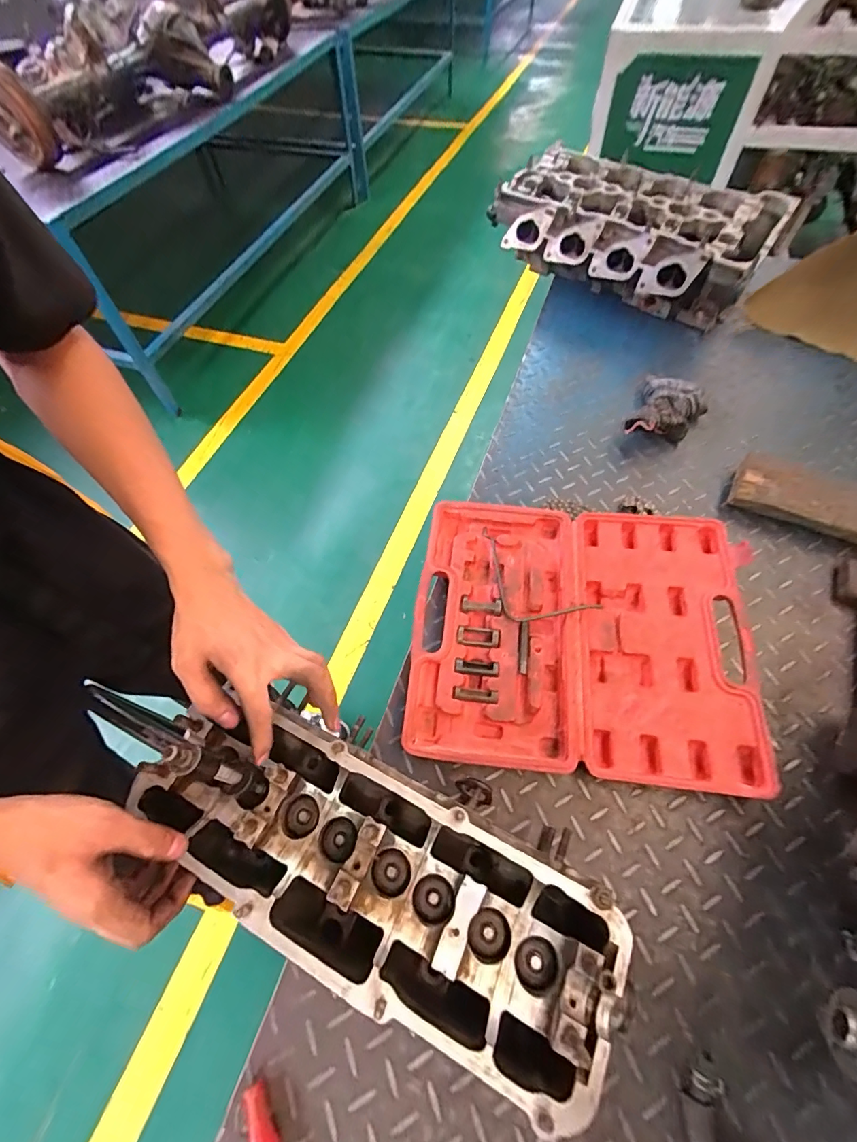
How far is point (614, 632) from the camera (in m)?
0.53
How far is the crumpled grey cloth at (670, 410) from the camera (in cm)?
72.0
